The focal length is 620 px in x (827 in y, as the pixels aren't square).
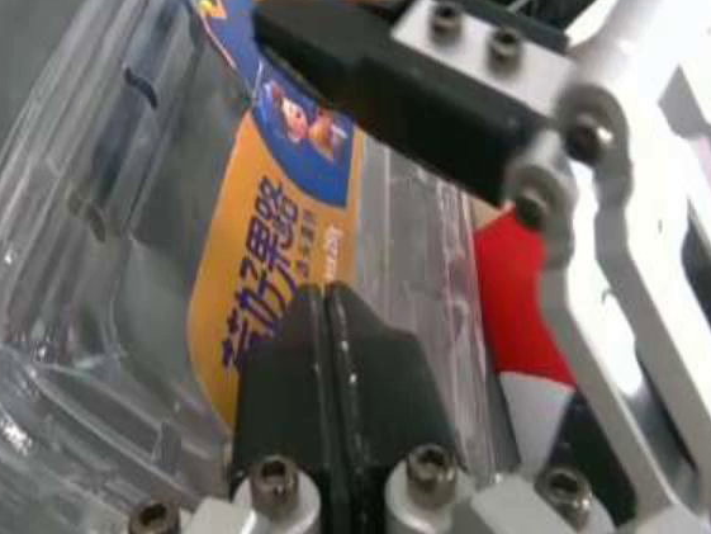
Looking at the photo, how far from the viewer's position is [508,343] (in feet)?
1.153

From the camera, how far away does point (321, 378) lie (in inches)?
4.64

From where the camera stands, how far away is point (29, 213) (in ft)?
0.446

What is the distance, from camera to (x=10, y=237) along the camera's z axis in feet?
0.429

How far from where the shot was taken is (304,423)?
10.7 centimetres

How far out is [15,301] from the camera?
0.129 m

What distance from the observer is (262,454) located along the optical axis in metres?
0.100

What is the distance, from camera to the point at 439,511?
93 millimetres

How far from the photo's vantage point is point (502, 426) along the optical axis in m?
0.337
